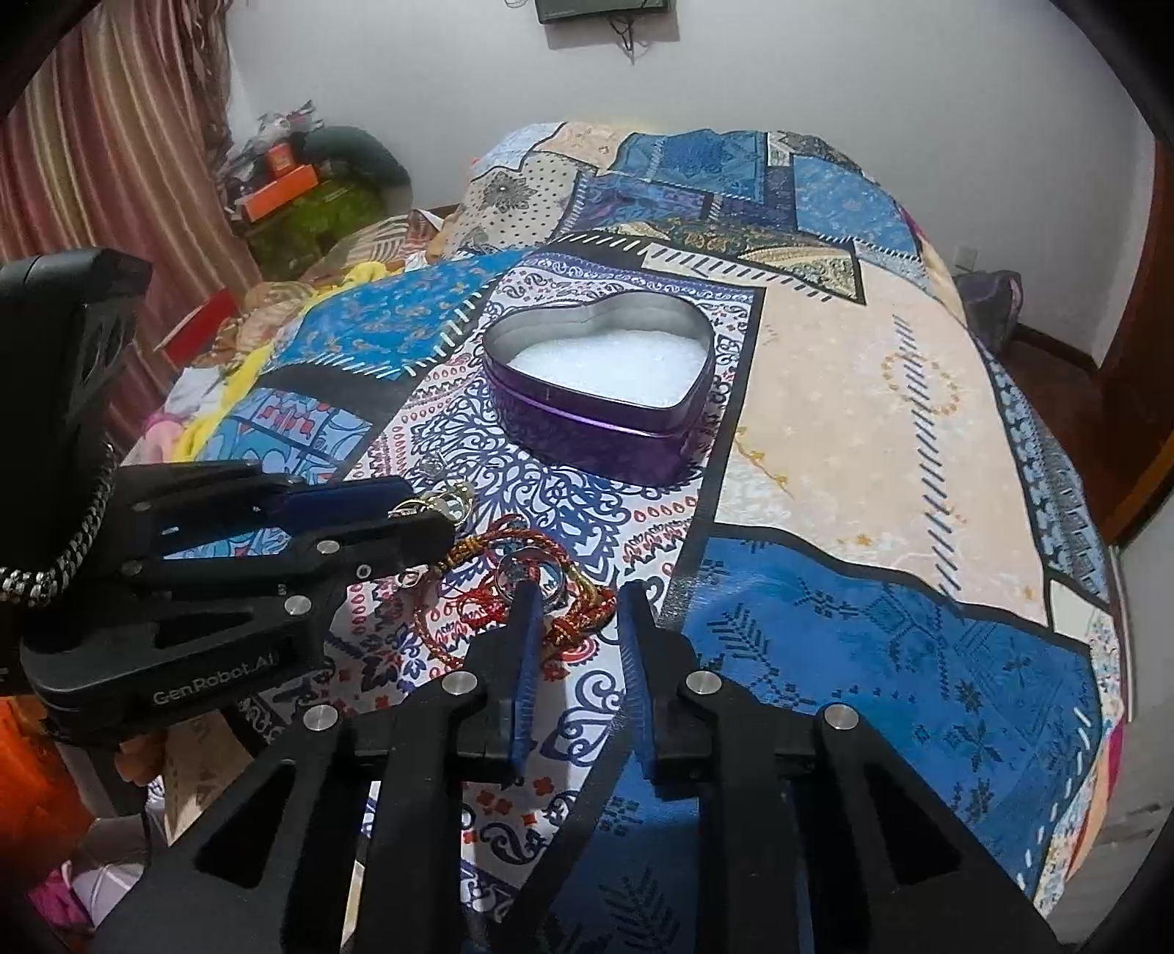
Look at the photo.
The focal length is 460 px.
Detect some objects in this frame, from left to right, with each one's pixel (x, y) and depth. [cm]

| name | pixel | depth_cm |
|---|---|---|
| orange box | [280, 158] | 99.7 |
| orange box | [301, 179] | 108.7 |
| silver ring | [510, 571] | 14.7 |

